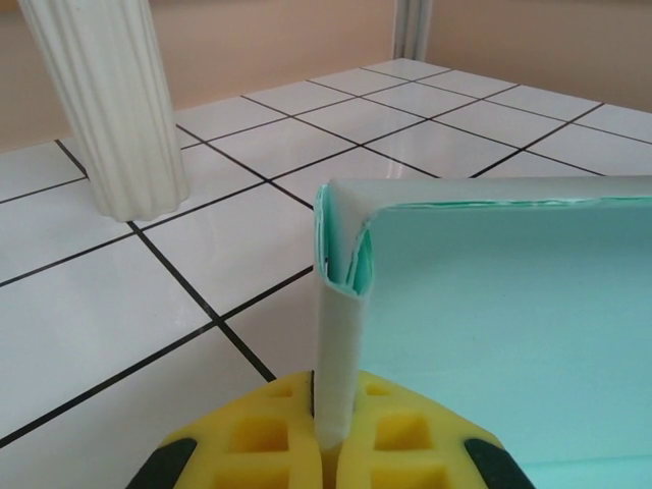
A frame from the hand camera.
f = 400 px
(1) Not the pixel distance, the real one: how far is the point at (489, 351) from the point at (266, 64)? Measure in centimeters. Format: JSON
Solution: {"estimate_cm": 49.8}
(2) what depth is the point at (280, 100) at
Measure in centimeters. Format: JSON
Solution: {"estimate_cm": 46.1}
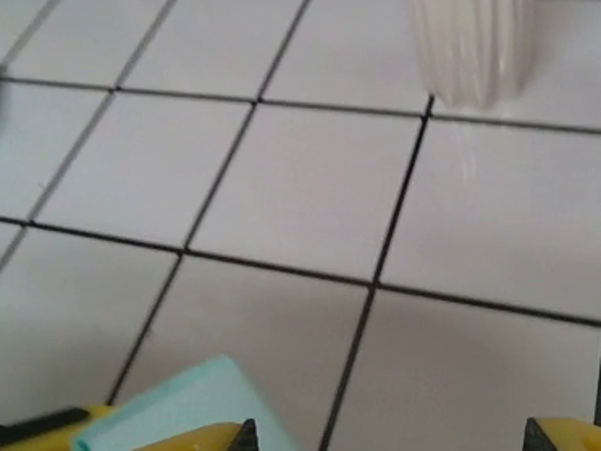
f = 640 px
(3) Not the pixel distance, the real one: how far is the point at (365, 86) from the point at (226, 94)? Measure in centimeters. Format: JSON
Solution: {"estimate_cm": 8.3}
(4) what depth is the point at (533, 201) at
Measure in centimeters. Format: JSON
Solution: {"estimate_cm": 28.3}
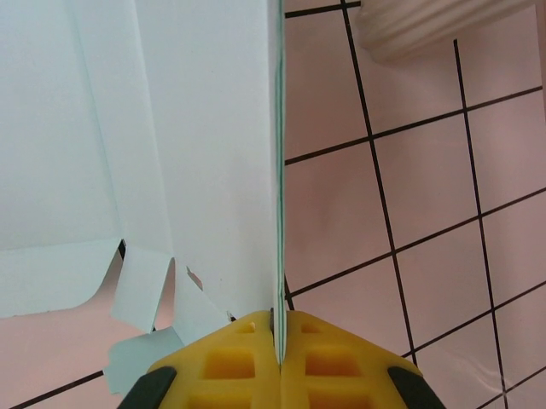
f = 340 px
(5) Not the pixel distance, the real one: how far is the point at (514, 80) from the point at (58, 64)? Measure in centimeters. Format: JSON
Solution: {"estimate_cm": 36.3}
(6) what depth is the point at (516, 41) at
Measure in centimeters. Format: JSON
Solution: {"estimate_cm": 30.4}
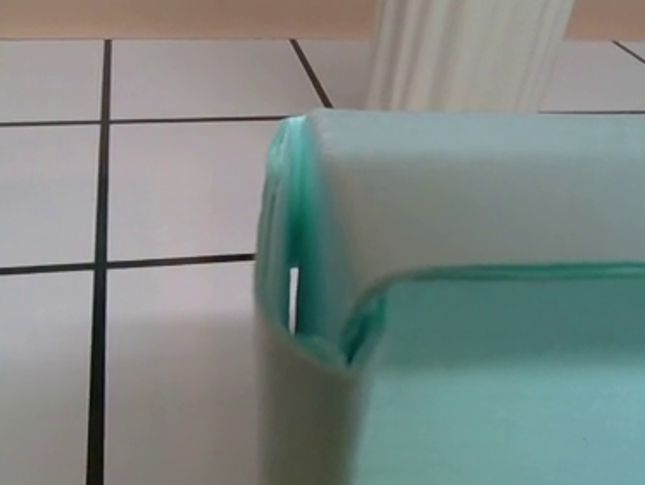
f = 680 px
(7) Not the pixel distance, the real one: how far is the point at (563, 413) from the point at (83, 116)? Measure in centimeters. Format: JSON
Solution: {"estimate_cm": 25.5}
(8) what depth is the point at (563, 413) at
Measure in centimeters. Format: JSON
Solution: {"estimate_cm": 8.5}
